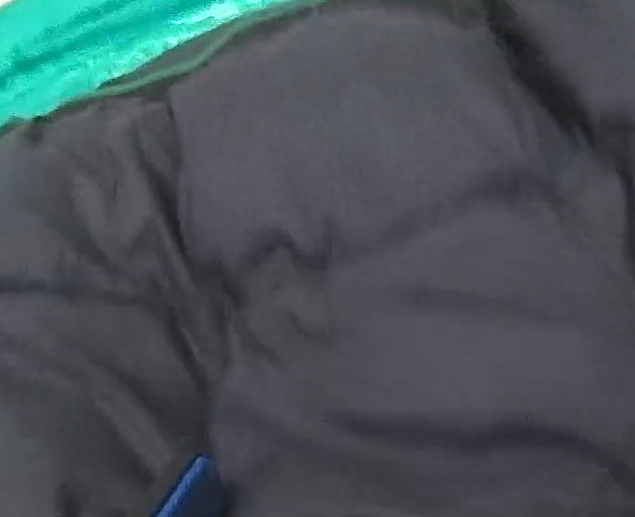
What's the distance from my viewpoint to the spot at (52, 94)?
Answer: about 0.451 meters
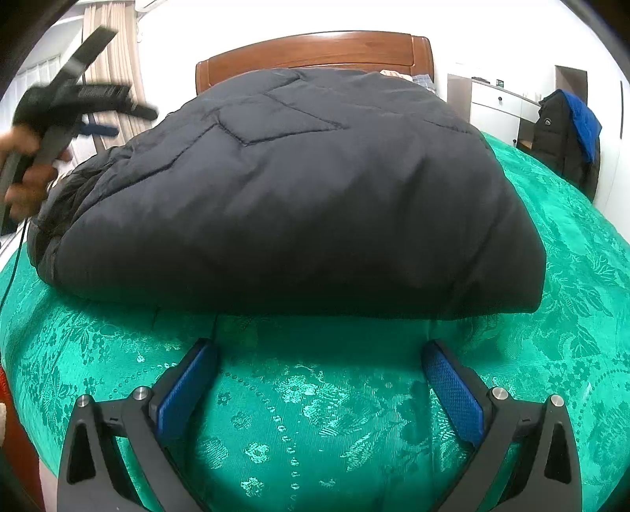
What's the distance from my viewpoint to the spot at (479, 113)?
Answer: about 1.021 meters
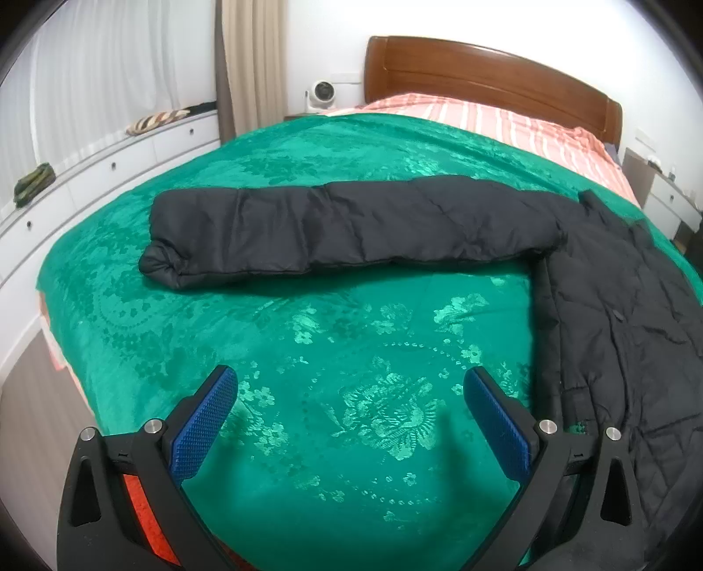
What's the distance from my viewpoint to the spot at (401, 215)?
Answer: about 0.235 meters
